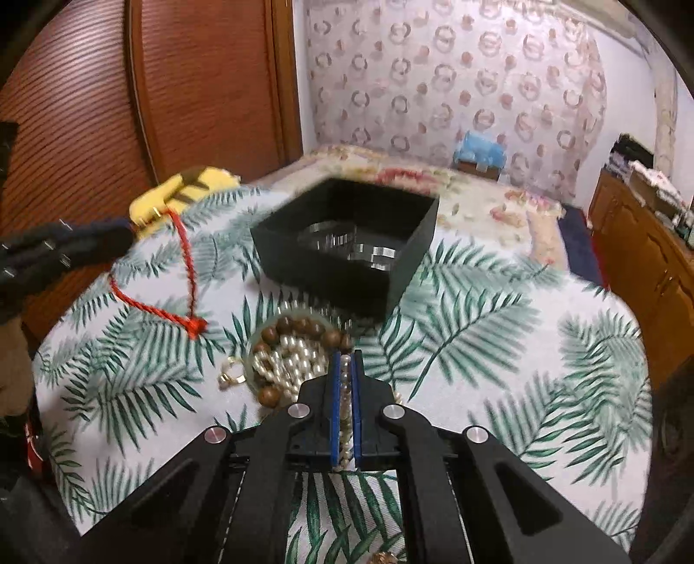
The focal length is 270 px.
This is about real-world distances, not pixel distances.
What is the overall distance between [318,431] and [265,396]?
0.086 meters

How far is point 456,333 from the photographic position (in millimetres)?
195

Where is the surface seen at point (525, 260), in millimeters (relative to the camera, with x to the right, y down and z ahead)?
(201, -36, 249)

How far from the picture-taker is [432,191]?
1.023 meters

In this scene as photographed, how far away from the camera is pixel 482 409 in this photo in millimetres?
150

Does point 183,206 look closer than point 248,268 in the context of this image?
No

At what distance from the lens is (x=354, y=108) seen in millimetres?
1763

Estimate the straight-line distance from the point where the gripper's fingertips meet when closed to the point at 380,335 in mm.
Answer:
75

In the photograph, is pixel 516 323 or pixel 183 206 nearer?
pixel 516 323

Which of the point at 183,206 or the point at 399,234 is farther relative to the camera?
the point at 183,206

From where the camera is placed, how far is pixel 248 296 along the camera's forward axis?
235mm

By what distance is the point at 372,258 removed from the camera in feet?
0.849

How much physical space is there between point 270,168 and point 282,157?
114mm

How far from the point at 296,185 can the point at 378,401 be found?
1.054 m

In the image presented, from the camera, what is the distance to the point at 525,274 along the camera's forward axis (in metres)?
0.235

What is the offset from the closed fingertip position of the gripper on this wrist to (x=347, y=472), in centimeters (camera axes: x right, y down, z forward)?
(0.0, 6.8, 0.1)

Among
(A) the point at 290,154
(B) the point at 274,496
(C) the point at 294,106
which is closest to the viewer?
(B) the point at 274,496

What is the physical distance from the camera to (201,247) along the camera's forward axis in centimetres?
30.0

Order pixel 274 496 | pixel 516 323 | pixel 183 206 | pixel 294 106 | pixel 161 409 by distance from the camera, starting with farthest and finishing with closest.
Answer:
pixel 294 106 → pixel 183 206 → pixel 516 323 → pixel 161 409 → pixel 274 496

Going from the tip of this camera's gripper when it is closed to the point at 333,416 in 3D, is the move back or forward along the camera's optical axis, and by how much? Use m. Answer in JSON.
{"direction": "back", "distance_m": 0.051}

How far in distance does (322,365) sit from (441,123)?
6.716 feet

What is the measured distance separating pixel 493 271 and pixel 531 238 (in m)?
0.767

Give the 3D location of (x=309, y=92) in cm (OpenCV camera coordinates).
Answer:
(-30.0, -169.0, 178.0)

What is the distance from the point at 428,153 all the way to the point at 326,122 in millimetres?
897

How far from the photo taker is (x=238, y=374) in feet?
0.588

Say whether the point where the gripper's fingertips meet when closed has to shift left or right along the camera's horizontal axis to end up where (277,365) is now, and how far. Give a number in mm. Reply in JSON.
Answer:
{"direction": "left", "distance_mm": 44}

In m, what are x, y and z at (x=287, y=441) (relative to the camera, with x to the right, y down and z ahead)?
(-0.016, 0.041, 0.065)
